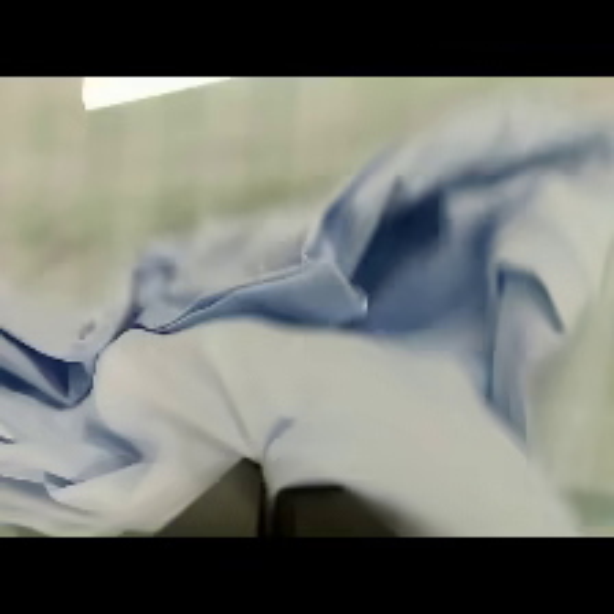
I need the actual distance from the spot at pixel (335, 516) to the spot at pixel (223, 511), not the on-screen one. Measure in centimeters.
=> ~2.6 cm
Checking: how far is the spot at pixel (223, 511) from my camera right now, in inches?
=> 5.7 in or so.
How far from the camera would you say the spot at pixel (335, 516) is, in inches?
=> The depth is 5.5 in.
